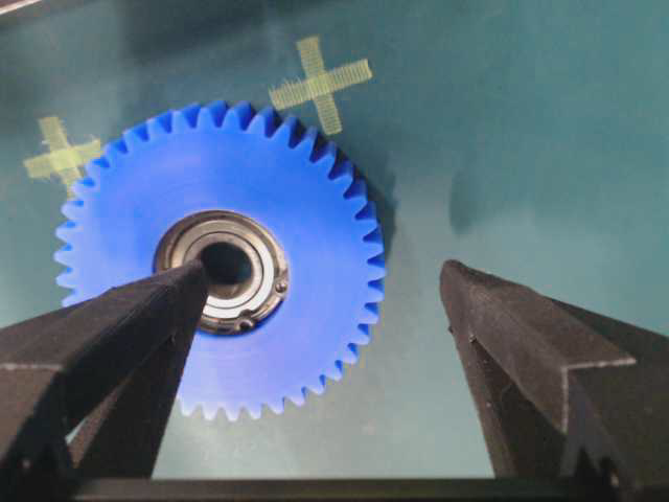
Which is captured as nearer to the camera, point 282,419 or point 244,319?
point 244,319

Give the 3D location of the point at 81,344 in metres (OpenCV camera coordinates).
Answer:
(-0.037, 0.012, 0.101)

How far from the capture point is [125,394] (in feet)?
0.415

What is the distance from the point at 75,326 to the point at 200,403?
79 mm

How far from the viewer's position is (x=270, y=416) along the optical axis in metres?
0.206

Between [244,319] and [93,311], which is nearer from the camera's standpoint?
[93,311]

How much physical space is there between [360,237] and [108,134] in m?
0.073

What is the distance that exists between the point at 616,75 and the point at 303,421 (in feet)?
0.426

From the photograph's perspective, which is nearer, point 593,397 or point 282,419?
point 593,397

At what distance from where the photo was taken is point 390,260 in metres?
0.189

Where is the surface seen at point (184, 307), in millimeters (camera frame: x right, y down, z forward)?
(-31, 10, 143)

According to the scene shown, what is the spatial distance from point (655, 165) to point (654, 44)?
0.031m

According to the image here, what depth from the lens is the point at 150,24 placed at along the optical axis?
0.558 ft

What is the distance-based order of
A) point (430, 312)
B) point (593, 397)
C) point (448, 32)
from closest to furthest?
point (593, 397)
point (448, 32)
point (430, 312)

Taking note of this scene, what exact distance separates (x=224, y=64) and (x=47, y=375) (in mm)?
106

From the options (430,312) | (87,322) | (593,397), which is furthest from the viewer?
(430,312)

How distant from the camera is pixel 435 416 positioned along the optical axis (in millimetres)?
205

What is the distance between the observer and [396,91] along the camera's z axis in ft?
0.571

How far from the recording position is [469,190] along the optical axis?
0.597ft

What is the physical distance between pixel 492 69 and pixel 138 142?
0.294 ft

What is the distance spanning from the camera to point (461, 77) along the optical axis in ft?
0.566

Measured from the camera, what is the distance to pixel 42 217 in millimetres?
187

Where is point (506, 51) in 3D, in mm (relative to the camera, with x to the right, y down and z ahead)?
(44, -52, 170)
